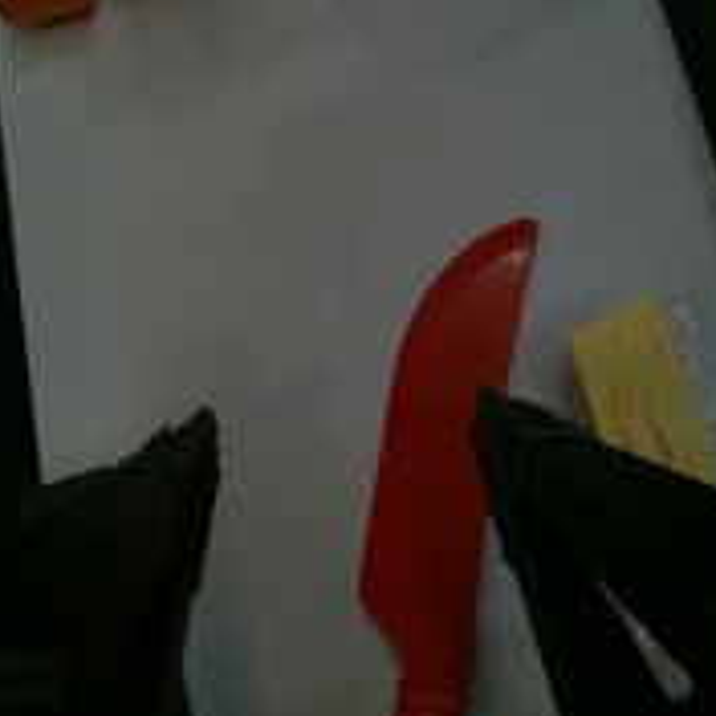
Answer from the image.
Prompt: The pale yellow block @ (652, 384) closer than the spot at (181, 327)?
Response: yes

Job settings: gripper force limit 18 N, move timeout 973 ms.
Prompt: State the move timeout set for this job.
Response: 973 ms

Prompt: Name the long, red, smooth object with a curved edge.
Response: a toy or plastic knife

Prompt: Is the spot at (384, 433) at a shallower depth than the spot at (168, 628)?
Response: no

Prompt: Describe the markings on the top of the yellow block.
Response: short wavy brown lines

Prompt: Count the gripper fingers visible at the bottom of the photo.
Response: two

